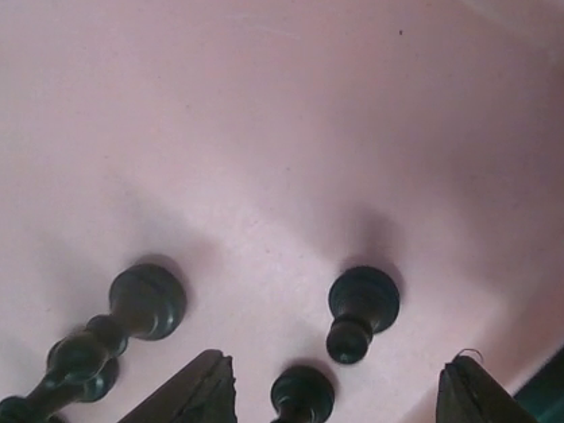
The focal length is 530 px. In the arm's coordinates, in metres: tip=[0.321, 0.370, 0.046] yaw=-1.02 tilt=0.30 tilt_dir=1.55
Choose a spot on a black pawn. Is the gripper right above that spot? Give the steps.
Black pawn: at (363, 297)
Going straight down, the gripper lands at: (348, 364)
Gap right in the picture ≈ -0.001 m
Gap up in the picture ≈ 0.006 m
Picture right, in the arm's axes = (cos(yaw), sin(yaw)) = (cos(-1.02), sin(-1.02)) = (0.523, -0.852)
Picture up, in the arm's axes = (-sin(yaw), cos(yaw)) = (0.852, 0.523)
Move = gap right · picture right + gap up · picture up = -0.001 · (0.523, -0.852) + 0.006 · (0.852, 0.523) = (0.005, 0.004) m
Goal = tip + move = (0.321, 0.370) + (0.005, 0.004) = (0.326, 0.374) m
Distance to move = √(0.005² + 0.004²) = 0.006 m
Lined up (within 0.02 m)? 0.006 < 0.02, so yes
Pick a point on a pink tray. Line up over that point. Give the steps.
Pink tray: at (273, 82)
Going straight down, the gripper lands at: (348, 364)
Gap right in the picture ≈ -0.022 m
Gap up in the picture ≈ 0.051 m
Picture right, in the arm's axes = (cos(yaw), sin(yaw)) = (cos(-1.02), sin(-1.02)) = (0.523, -0.852)
Picture up, in the arm's axes = (-sin(yaw), cos(yaw)) = (0.852, 0.523)
Move = gap right · picture right + gap up · picture up = -0.022 · (0.523, -0.852) + 0.051 · (0.852, 0.523) = (0.032, 0.045) m
Goal = tip + move = (0.321, 0.370) + (0.032, 0.045) = (0.353, 0.415) m
Distance to move = √(0.032² + 0.045²) = 0.055 m
Already lined up (within 0.02 m)? 0.055 ≥ 0.02, so no
